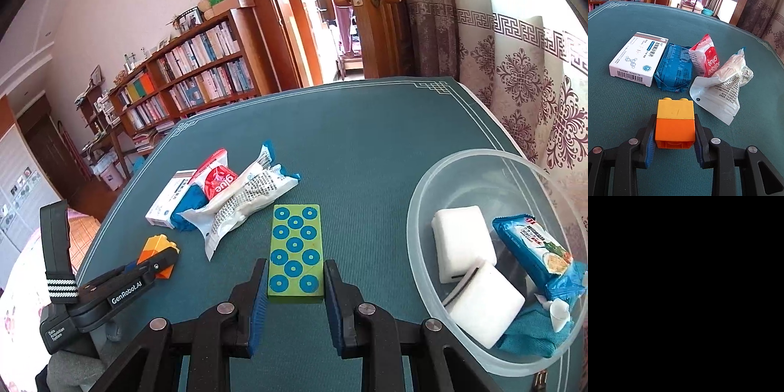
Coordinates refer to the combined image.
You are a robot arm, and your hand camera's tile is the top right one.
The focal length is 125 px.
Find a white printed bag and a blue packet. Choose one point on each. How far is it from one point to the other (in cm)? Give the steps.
White printed bag: pixel (723, 88), depth ≈ 15.6 cm
Blue packet: pixel (673, 70), depth ≈ 16.3 cm
Offset in the image plane ≈ 7.0 cm
Depth offset = 16.3 - 15.6 = 0.7 cm
Distance = sqrt(offset in the image plane^2 + depth offset^2) = sqrt(7.0^2 + 0.7^2) = 7.0 cm
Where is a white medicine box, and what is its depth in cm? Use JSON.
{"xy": [639, 57], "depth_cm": 16.7}
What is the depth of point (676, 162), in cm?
11.1
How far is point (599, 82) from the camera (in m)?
0.149
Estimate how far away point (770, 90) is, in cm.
22.9
